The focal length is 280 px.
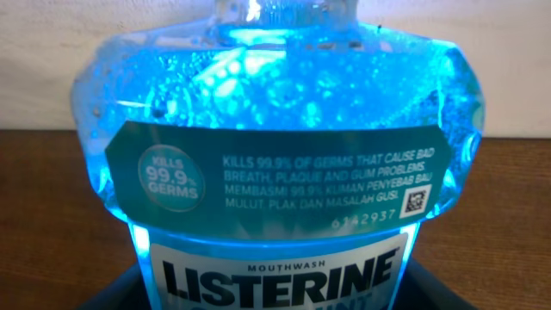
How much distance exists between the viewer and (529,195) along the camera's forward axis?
20.2 centimetres

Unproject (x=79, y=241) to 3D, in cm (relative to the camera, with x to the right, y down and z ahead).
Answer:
(-17.5, 7.9, 25.1)

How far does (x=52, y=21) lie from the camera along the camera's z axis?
19.2 cm

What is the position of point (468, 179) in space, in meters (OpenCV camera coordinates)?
(0.152, 0.020, 0.215)

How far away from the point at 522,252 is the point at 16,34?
0.393m

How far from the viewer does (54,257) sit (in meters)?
0.247

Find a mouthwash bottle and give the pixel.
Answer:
(284, 104)

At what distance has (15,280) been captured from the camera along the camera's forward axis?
0.798 feet

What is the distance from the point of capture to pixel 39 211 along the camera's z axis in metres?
0.275

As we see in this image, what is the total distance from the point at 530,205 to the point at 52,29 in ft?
1.202

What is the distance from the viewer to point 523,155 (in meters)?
0.216

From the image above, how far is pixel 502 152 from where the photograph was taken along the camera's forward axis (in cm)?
22.0

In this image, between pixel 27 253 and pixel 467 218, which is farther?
pixel 27 253

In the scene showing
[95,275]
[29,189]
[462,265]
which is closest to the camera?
[462,265]

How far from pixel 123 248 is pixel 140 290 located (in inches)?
8.32

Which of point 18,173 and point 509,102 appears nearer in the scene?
point 509,102

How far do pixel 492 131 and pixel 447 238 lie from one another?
10.0 cm

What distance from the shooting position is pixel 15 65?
0.795ft
